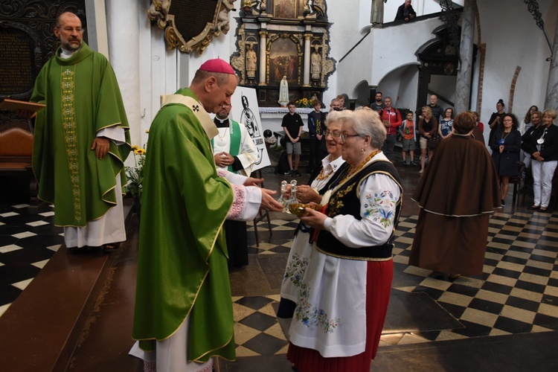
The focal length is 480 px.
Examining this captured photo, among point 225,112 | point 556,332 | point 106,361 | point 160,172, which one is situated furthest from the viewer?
point 225,112

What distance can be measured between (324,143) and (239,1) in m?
9.96

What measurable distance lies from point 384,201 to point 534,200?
7256mm

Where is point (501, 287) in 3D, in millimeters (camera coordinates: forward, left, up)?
(4656, -2171, -989)

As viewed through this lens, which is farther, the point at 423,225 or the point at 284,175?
the point at 284,175

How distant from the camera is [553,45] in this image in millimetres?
9258

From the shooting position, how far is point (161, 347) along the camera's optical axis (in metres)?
2.20

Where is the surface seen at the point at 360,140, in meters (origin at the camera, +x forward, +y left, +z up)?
(2.40, -0.41, 0.23)

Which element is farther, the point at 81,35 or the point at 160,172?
the point at 81,35

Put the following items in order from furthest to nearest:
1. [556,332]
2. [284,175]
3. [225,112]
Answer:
[284,175] → [225,112] → [556,332]

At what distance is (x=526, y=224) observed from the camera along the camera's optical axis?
23.5ft

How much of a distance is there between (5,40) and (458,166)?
20.8 feet

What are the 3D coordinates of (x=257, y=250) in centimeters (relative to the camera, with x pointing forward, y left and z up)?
(544, 25, -73)

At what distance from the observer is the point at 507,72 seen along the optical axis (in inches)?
478

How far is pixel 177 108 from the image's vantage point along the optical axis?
2.17m

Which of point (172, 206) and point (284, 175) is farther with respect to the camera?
point (284, 175)

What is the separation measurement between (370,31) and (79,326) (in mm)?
14857

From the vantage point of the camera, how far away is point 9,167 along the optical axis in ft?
21.4

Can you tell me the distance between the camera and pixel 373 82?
16.1m

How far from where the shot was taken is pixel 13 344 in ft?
8.88

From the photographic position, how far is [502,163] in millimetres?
8523

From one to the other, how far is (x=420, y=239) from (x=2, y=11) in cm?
632

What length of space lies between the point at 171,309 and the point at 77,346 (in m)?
1.23
